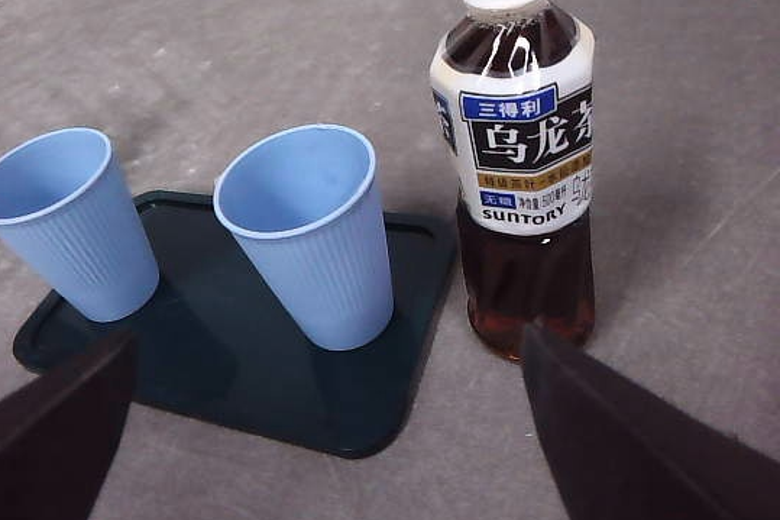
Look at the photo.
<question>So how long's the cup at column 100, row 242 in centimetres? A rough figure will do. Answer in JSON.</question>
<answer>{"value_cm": 12}</answer>
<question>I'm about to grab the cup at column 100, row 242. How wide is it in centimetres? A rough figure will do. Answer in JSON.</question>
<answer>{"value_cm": 7}</answer>
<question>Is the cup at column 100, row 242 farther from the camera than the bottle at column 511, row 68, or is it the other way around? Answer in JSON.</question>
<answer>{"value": "cup"}</answer>
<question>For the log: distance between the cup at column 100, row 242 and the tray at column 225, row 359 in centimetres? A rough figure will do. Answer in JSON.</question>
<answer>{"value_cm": 10}</answer>
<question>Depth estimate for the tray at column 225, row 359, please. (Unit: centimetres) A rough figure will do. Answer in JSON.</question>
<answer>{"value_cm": 38}</answer>
